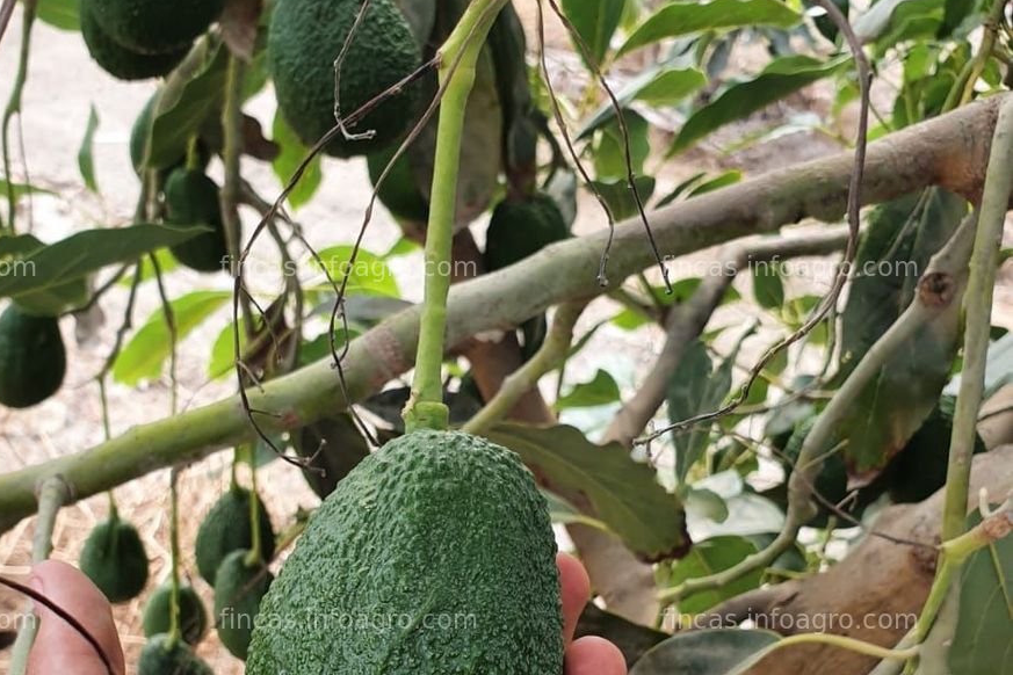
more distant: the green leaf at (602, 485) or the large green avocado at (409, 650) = the green leaf
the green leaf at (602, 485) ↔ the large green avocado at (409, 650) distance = 150 millimeters
